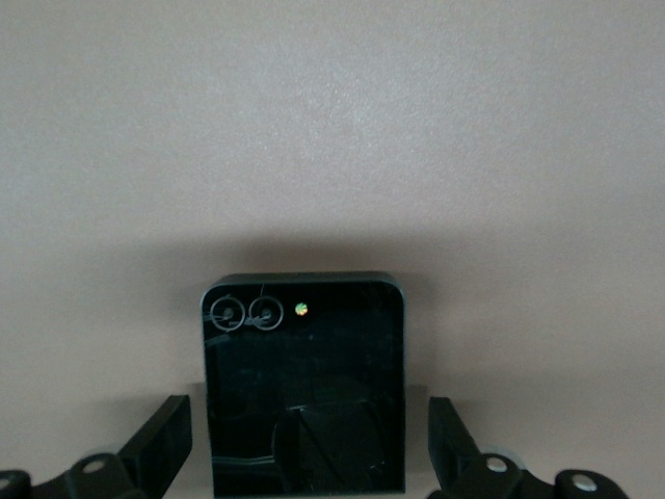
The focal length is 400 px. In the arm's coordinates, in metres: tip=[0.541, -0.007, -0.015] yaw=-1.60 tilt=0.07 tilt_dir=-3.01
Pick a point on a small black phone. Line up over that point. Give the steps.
Small black phone: pixel (303, 348)
Spot straight below the gripper: (310, 406)
Offset right in the image ≈ 0.000 m
Offset up in the image ≈ 0.036 m
Image right, in the arm's axes = (cos(yaw), sin(yaw)) = (cos(-1.60), sin(-1.60)) = (-0.029, -1.000)
Image up, in the arm's axes = (-sin(yaw), cos(yaw)) = (1.000, -0.029)
Move = offset right · image right + offset up · image up = 0.000 · (-0.029, -1.000) + 0.036 · (1.000, -0.029) = (0.036, -0.001) m
Goal = tip + move = (0.541, -0.007) + (0.036, -0.001) = (0.577, -0.008) m
Length of the move = √(0.036² + (-0.001)²) = 0.036 m
Lined up to begin with (within 0.02 m)? 0.036 ≥ 0.02, so no
